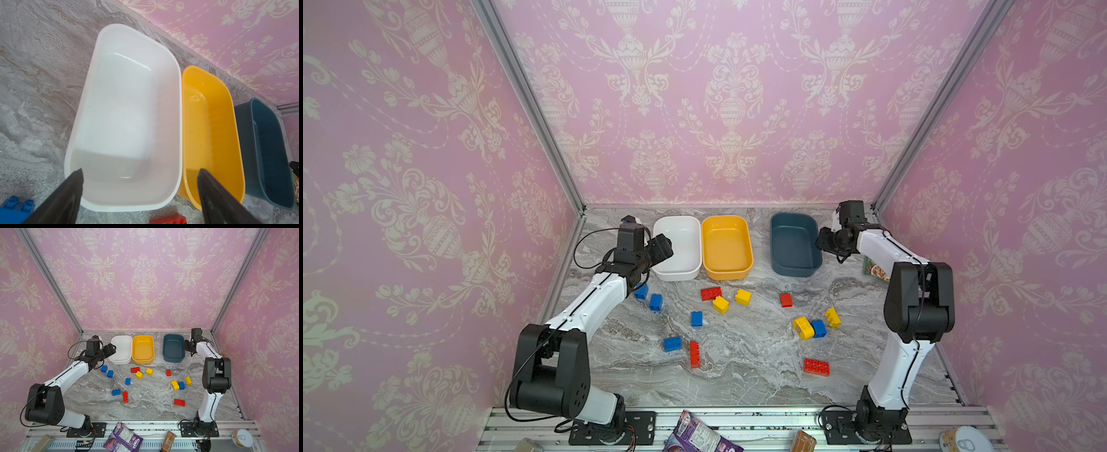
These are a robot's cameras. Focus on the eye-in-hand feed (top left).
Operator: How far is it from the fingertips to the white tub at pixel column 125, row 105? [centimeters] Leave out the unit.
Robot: 18.5
